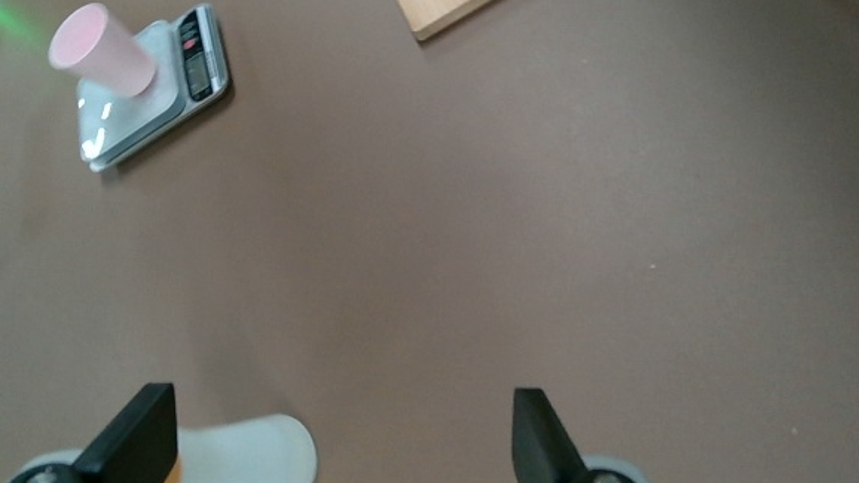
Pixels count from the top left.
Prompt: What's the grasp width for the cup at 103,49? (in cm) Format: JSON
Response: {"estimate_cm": 6.8}

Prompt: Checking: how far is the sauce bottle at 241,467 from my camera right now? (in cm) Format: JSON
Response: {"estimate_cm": 38.0}

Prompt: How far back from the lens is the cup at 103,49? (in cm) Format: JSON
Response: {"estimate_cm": 57.7}

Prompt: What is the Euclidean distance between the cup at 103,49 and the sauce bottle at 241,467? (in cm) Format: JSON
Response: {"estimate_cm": 42.6}

